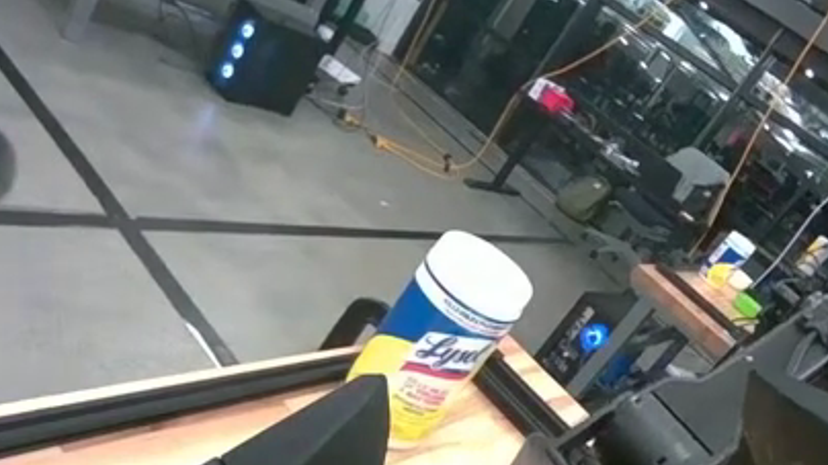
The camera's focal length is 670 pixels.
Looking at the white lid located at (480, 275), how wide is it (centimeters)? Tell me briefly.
About 10.3 centimeters, judging by the image.
